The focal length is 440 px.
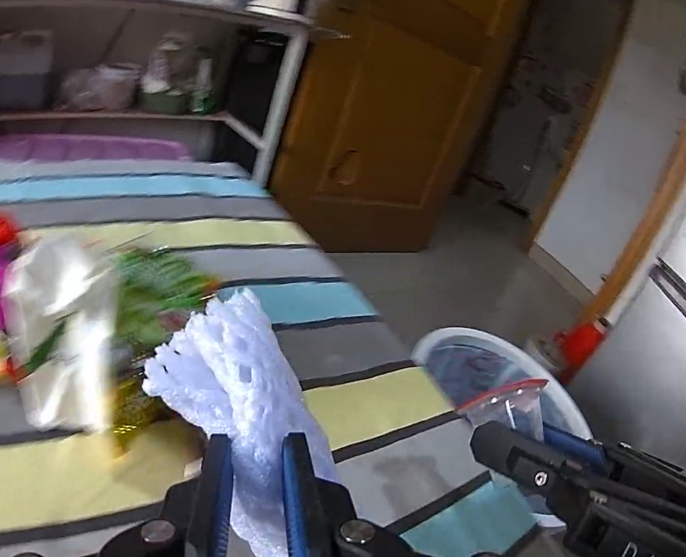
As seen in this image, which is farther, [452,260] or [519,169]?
[519,169]

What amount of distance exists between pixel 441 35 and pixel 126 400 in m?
1.419

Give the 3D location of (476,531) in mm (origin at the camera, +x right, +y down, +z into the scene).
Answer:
(83, 139, 211)

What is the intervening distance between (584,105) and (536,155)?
0.678m

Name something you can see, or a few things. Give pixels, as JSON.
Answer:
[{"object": "white foam fruit net", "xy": [239, 370]}]

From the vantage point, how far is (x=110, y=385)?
16.9 cm

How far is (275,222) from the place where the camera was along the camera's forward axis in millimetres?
430

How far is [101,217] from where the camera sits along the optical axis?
0.333 meters

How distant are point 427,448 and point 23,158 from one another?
98.3 centimetres

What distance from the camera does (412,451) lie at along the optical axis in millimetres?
246

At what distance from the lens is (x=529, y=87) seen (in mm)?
3027

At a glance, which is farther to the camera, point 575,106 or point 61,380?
point 575,106

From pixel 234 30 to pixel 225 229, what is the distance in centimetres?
111.1

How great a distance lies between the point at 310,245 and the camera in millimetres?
414

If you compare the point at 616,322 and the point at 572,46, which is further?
the point at 572,46

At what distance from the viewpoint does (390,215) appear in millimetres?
1606

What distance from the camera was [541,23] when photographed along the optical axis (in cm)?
271.9

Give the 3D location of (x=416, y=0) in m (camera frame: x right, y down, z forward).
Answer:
(0.259, -0.826, 1.098)
